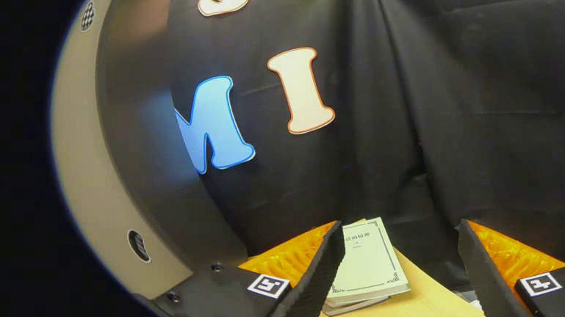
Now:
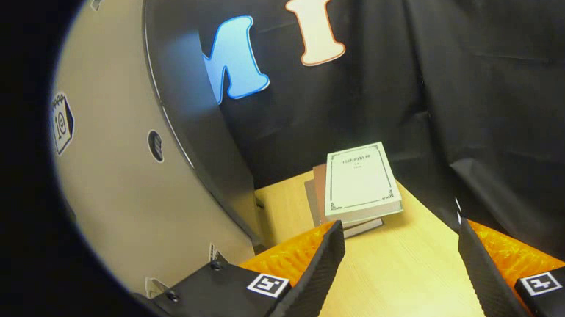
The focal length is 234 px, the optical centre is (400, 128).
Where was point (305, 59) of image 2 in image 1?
[292, 127]
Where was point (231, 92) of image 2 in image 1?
[215, 161]
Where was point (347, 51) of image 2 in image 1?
[336, 117]
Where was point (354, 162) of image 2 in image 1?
[353, 241]
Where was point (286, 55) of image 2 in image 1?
[271, 122]
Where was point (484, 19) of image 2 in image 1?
[483, 72]
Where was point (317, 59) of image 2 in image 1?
[305, 127]
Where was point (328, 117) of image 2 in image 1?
[320, 186]
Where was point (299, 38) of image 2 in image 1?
[284, 102]
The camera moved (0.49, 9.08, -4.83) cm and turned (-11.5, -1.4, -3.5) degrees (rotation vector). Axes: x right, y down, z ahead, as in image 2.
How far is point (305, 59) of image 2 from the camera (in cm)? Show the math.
In image 1: (292, 127)
Lens distortion: too large to triangulate
Estimated depth ≈ 67.3 cm
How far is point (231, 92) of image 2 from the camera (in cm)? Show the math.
In image 1: (215, 161)
Lens distortion: too large to triangulate
Estimated depth ≈ 55.2 cm
